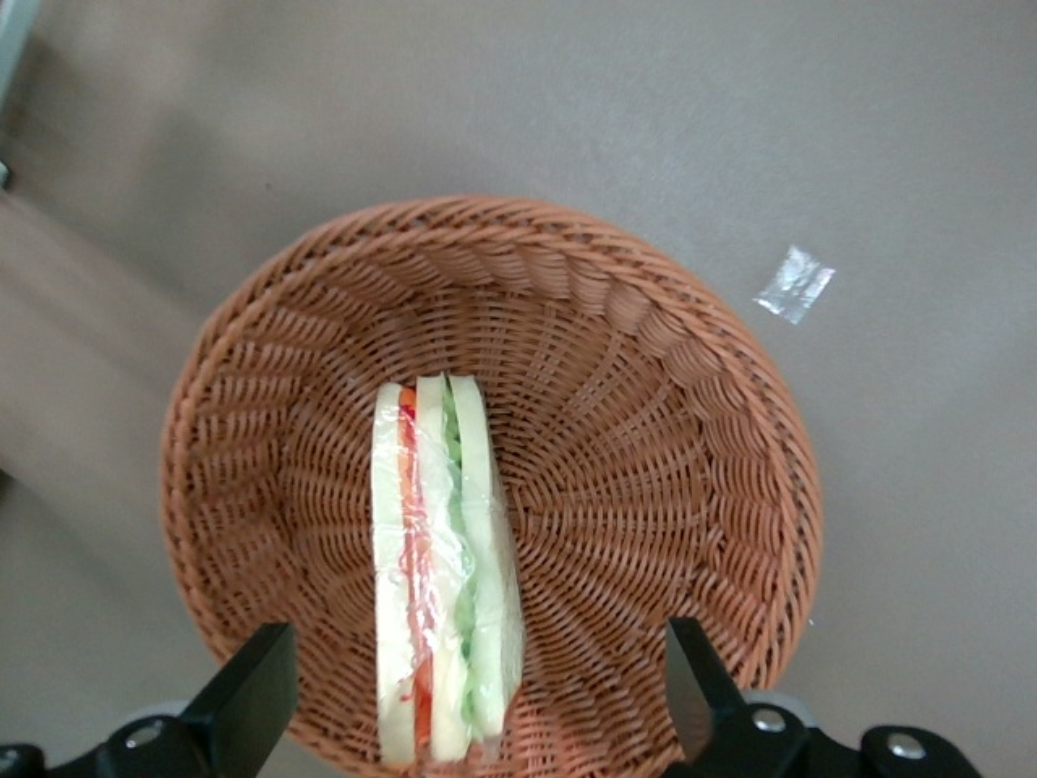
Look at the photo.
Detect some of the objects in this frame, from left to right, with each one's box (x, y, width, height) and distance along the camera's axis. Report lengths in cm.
- brown wicker basket: [162, 198, 659, 578]; 30.7 cm
- wrapped sandwich: [371, 376, 154, 389]; 23.1 cm
- clear plastic wrapper: [755, 246, 79, 78]; 29.2 cm

